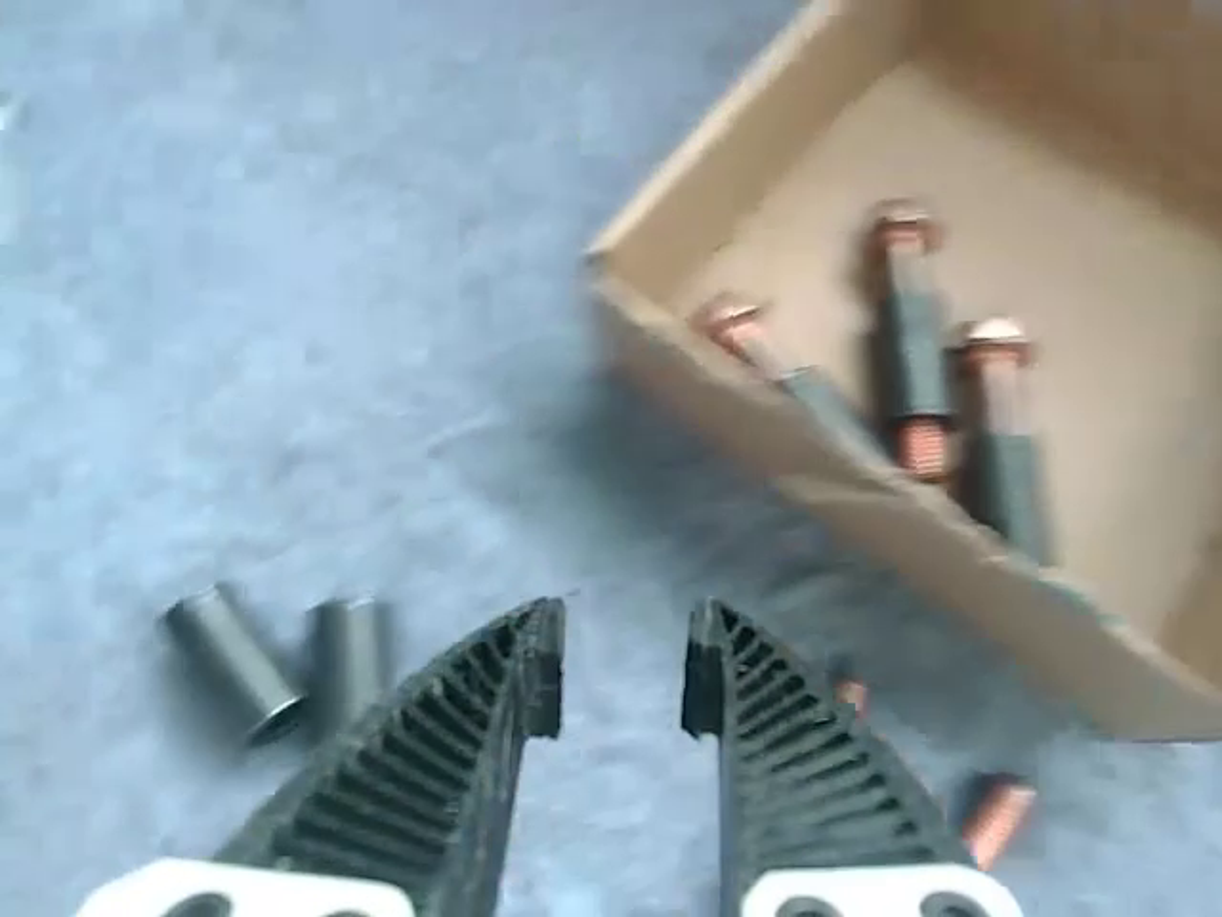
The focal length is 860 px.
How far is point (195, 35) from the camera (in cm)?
26.5
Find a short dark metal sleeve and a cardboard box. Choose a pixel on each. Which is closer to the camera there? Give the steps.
Short dark metal sleeve: at (214, 631), depth ≈ 18.7 cm
Cardboard box: at (1054, 125), depth ≈ 25.2 cm
Depths: 18.7 < 25.2
Closer to the camera: short dark metal sleeve
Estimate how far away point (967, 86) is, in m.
0.256
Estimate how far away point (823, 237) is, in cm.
23.8
